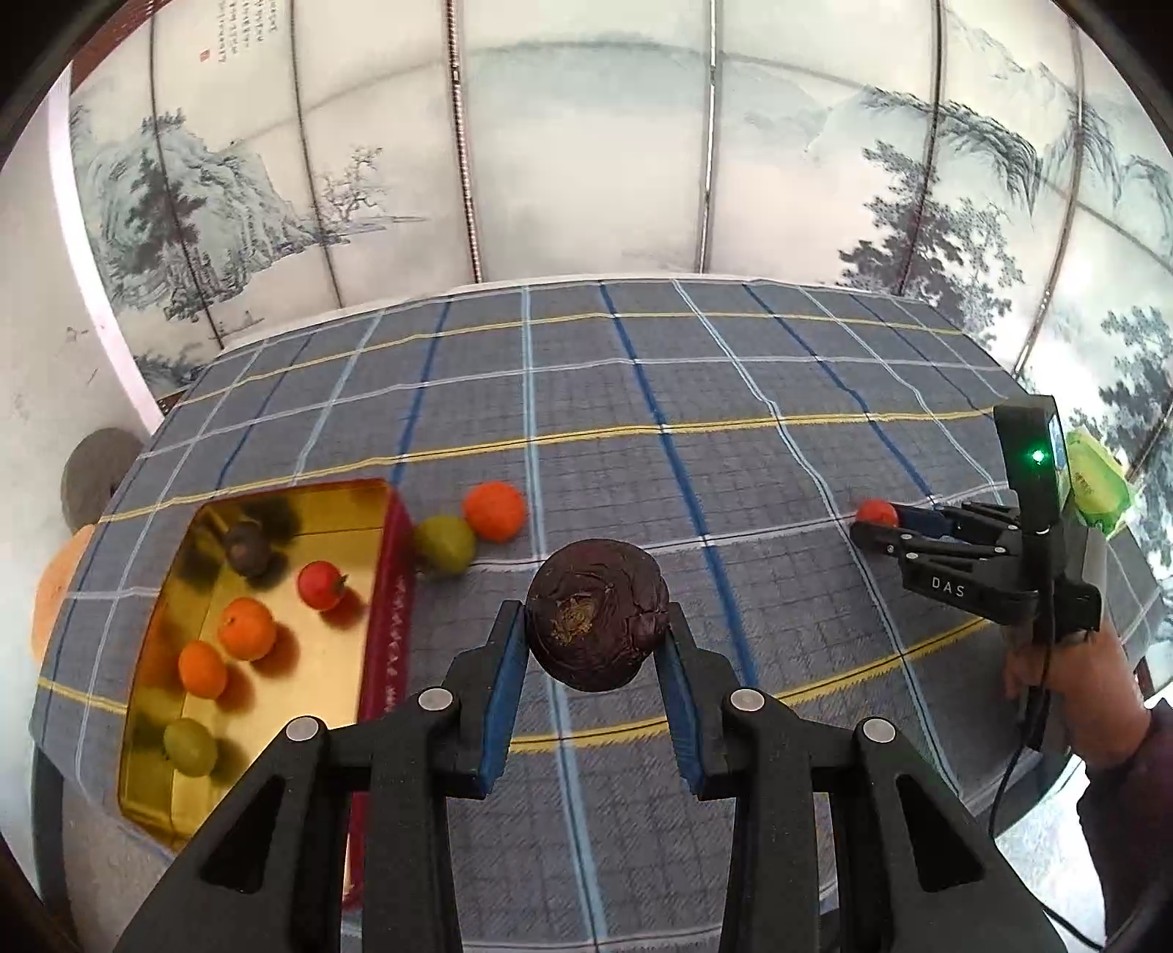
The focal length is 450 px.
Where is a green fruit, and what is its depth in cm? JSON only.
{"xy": [443, 542], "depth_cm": 24.6}
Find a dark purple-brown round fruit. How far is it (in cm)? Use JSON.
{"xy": [598, 614], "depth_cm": 9.9}
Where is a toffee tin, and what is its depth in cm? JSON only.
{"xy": [382, 630], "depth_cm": 19.7}
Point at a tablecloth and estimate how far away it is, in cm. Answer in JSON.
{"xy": [733, 410], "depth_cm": 36.9}
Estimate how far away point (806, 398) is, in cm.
38.5
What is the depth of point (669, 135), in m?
0.68
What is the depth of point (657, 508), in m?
0.30
